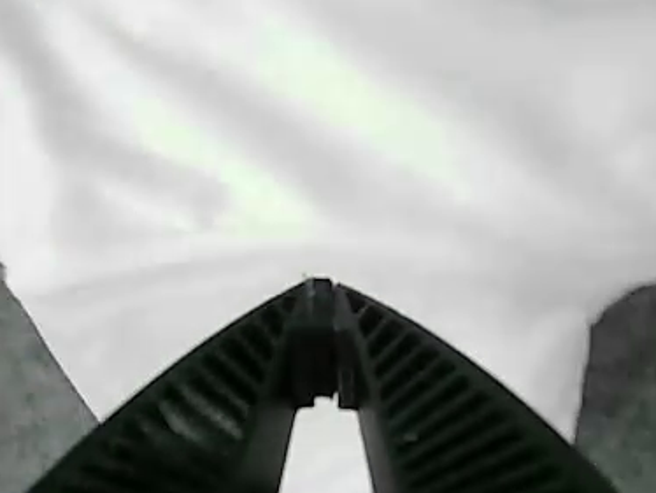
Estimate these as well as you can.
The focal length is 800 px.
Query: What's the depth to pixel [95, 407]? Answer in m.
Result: 0.221 m
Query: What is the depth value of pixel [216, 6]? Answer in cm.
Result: 17.9 cm
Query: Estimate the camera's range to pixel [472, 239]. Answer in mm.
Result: 196 mm
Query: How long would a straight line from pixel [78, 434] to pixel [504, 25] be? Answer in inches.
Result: 6.1 in
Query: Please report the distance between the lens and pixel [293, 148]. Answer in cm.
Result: 19.1 cm
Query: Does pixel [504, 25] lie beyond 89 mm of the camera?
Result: yes
